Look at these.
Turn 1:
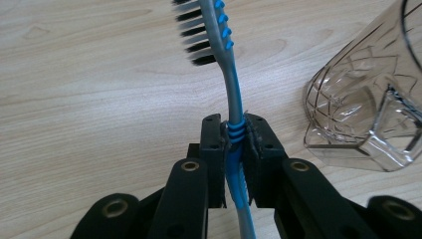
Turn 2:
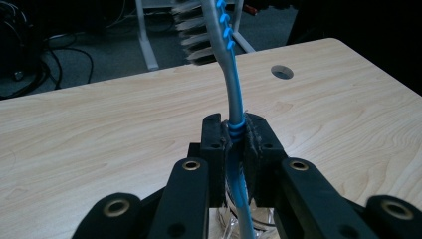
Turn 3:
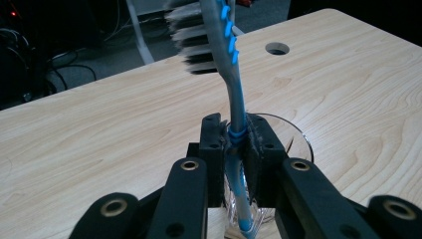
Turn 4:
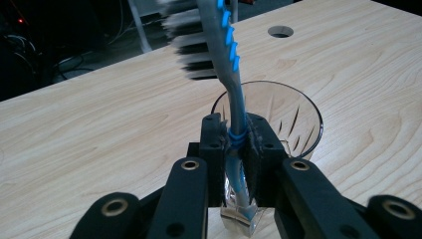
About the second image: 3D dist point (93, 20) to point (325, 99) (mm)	1506
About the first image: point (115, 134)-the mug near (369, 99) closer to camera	mug near (369, 99)
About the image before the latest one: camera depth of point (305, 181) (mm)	64
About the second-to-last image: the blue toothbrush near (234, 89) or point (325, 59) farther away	point (325, 59)
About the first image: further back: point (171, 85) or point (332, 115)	point (171, 85)
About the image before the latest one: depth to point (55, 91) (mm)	1362
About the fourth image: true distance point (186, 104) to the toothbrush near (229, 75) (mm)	235
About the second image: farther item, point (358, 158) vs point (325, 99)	point (325, 99)
